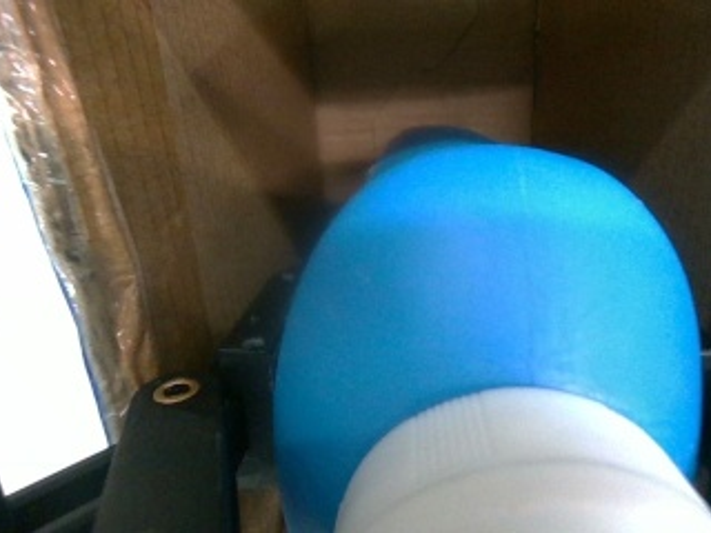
Check: pixel column 314, row 38 nearer than 10 inches to camera?
A) No
B) Yes

B) Yes

Let me know the depth of pixel column 43, row 451.
A) 16 inches
B) 12 inches

B) 12 inches

Of the two, pixel column 656, row 121 and pixel column 503, row 352, which is closest to the camera?
A) pixel column 503, row 352
B) pixel column 656, row 121

A) pixel column 503, row 352

Can you tell me which is farther away, pixel column 374, row 109 or pixel column 503, row 367?
A) pixel column 374, row 109
B) pixel column 503, row 367

A) pixel column 374, row 109

I want to know how far pixel column 503, row 367 is from pixel column 374, row 109.
A) 12 inches
B) 3 inches
C) 2 inches
D) 6 inches

D) 6 inches

Depth estimate for pixel column 367, row 58, please.
A) 17 inches
B) 4 inches
C) 8 inches

C) 8 inches

I'd like to know the distance between pixel column 656, row 121 and pixel column 367, row 58.
A) 3 inches
B) 5 inches

B) 5 inches

